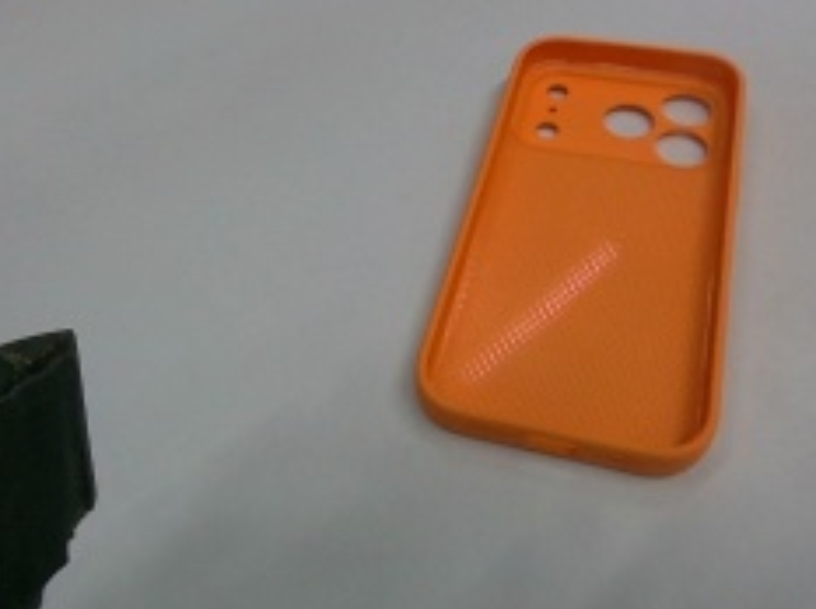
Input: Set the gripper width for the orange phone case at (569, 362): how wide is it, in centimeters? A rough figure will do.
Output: 8 cm
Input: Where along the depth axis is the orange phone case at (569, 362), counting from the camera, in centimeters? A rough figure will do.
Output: 20 cm
